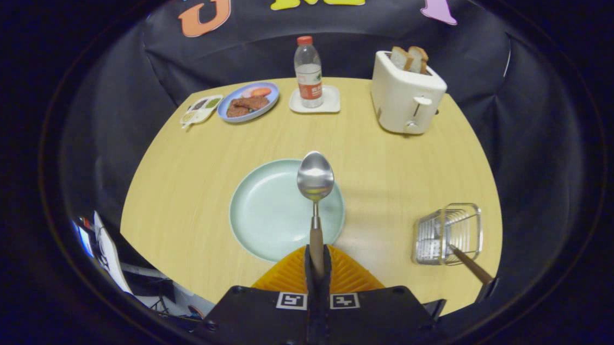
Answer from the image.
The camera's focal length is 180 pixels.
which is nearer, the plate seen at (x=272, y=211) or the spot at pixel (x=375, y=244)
the spot at pixel (x=375, y=244)
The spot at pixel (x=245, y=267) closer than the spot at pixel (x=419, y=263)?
no
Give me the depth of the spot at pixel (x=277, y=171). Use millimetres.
339 mm
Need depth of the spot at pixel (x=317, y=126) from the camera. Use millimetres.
414 mm
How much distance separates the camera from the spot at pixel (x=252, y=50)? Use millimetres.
519 mm
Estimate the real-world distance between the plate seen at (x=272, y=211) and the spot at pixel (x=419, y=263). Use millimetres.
272 mm
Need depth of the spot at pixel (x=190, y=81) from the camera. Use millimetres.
633 mm
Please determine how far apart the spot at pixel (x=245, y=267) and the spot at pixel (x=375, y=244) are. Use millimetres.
232 mm
